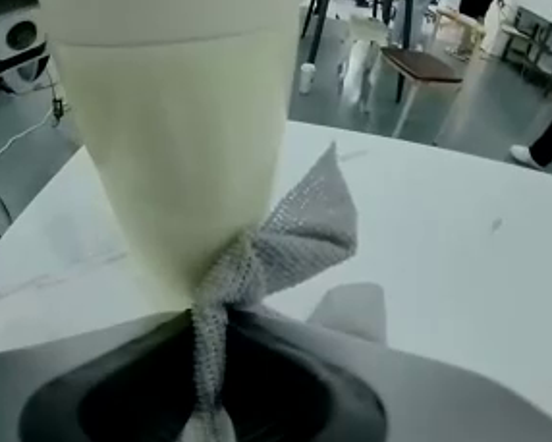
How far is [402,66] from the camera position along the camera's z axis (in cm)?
133.4

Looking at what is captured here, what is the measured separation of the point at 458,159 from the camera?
293 millimetres

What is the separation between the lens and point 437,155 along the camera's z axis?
11.54 inches

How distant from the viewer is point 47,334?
13.9cm
